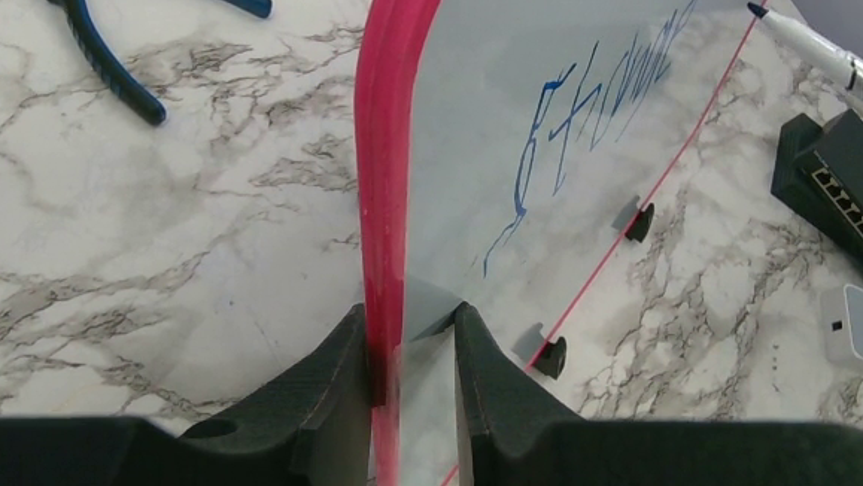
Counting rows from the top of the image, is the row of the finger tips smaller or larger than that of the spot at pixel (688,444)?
smaller
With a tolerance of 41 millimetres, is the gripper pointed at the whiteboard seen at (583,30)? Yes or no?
no
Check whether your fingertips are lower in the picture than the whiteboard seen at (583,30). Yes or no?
yes
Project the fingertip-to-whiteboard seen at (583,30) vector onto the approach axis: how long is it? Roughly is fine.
around 30 millimetres
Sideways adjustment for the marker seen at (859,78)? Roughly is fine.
right 147 millimetres
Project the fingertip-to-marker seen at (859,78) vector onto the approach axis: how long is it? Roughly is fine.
around 86 millimetres
